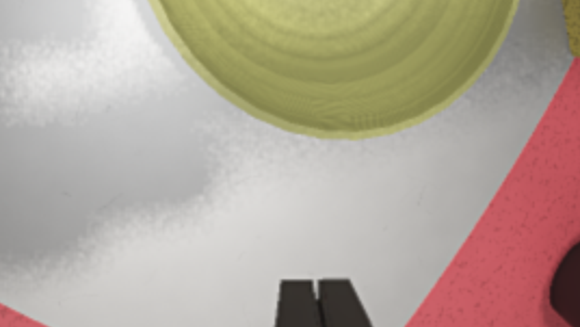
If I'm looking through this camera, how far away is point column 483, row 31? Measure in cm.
20 cm
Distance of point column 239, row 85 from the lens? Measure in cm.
17 cm
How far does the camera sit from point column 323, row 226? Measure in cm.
24 cm
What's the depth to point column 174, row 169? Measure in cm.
21 cm
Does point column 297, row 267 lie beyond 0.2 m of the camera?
yes
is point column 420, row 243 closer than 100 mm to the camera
no
